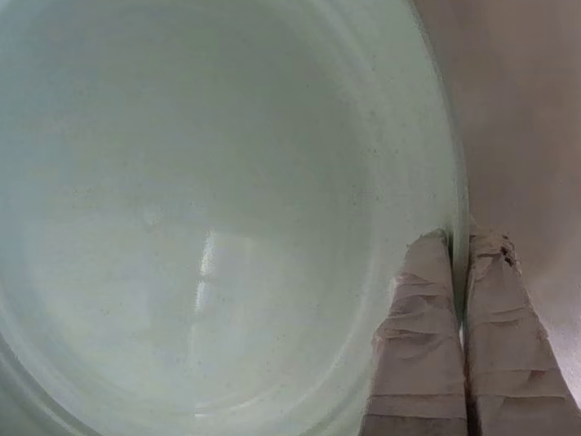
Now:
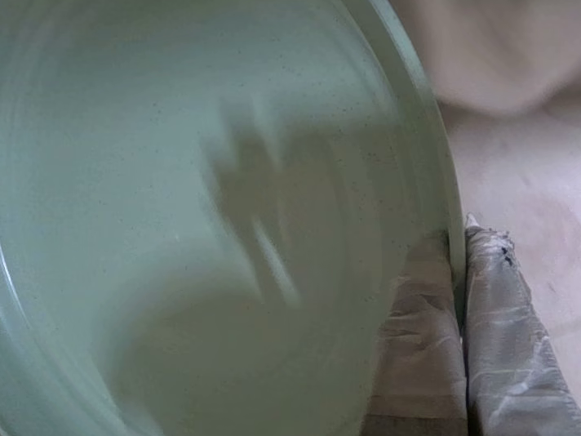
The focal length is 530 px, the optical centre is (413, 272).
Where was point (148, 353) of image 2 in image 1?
out of view
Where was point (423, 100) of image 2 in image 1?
moved
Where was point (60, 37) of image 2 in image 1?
out of view
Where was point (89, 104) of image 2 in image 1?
out of view
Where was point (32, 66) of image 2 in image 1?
out of view
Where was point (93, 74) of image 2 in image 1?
out of view
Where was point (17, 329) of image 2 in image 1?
out of view
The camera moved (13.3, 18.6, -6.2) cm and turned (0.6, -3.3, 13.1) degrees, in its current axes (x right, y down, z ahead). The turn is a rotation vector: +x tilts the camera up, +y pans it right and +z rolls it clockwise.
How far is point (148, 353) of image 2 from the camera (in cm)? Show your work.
In image 1: out of view, so can't triangulate
Depth ≈ 19.2 cm
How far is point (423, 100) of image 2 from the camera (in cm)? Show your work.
In image 1: it moved, so can't triangulate
Depth ≈ 12.2 cm
